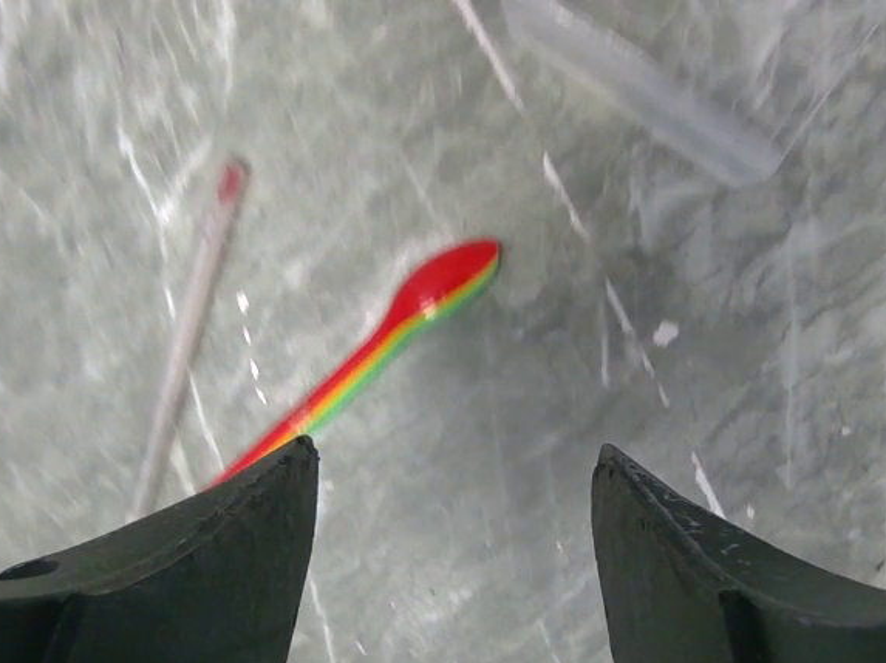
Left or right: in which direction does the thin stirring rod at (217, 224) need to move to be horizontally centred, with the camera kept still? right
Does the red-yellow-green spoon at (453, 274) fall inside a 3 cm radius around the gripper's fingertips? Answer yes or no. no
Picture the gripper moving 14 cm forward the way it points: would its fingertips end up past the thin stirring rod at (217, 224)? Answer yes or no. yes
